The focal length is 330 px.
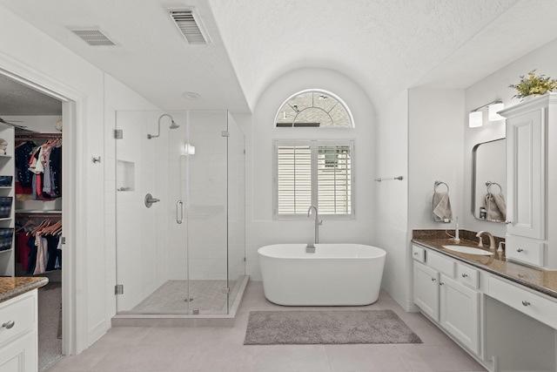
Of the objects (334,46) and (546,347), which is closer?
(546,347)

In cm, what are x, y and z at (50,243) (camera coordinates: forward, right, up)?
(420, -290, -73)

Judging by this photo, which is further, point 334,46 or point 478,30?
point 334,46

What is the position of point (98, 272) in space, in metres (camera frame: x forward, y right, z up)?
(2.94, -1.60, -0.77)

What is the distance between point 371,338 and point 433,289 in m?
0.75

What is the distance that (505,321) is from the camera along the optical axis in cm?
237

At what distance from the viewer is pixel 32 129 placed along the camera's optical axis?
4570 mm

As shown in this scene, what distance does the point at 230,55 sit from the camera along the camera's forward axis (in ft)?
8.86

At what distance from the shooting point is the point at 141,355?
2650mm

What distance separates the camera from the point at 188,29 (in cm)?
220

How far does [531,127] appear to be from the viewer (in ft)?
7.63

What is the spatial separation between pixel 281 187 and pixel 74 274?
2832mm

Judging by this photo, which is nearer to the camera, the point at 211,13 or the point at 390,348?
the point at 211,13

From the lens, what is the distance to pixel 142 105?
3.78 m

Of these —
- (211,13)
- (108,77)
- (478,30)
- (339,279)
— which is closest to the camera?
(211,13)

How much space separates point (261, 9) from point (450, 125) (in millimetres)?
2372

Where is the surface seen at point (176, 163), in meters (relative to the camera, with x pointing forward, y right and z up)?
(3.32, -1.03, 0.23)

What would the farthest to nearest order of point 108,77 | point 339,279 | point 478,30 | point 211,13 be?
point 339,279
point 108,77
point 478,30
point 211,13

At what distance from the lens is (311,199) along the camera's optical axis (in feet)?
15.8

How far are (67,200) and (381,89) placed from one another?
366cm

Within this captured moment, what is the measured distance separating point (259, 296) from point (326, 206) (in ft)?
5.25

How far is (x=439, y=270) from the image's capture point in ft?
9.81

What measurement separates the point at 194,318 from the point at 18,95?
3.05m
